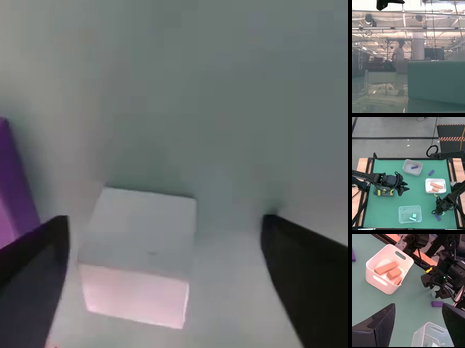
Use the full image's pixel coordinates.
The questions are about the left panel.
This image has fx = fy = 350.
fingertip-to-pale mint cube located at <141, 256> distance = 2.2 cm
